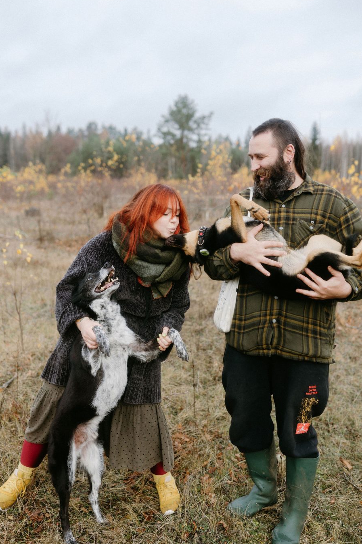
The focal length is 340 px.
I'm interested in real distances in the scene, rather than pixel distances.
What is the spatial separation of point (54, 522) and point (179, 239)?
1988 mm

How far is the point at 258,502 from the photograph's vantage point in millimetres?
2281

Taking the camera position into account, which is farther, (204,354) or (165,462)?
(204,354)

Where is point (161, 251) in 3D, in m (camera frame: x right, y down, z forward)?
(-0.12, -0.13, 2.12)

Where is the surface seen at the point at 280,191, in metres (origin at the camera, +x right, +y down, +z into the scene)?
(0.59, -0.48, 2.01)

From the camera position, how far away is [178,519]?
2.21 meters

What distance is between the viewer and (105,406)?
2072 mm

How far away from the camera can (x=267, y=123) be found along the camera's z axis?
204cm

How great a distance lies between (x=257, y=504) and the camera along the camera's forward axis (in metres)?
2.27

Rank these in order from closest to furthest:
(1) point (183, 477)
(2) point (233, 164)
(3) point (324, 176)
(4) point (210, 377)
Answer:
(1) point (183, 477) < (4) point (210, 377) < (2) point (233, 164) < (3) point (324, 176)

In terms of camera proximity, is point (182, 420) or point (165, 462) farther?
point (182, 420)

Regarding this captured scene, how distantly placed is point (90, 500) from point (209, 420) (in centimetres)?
134

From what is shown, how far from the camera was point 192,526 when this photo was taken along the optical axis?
2189mm

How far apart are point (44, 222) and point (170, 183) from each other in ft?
20.1

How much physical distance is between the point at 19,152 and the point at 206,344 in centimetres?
4923

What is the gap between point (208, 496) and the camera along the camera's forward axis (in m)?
2.36

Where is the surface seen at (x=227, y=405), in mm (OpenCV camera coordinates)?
(303, 872, 2206)

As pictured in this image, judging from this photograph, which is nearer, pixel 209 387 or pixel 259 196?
pixel 259 196

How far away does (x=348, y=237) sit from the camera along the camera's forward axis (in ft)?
6.25

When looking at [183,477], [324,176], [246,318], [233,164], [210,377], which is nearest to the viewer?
[246,318]

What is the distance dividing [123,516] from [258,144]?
2551 mm

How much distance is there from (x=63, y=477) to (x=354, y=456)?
2430 mm

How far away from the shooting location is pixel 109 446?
224 cm
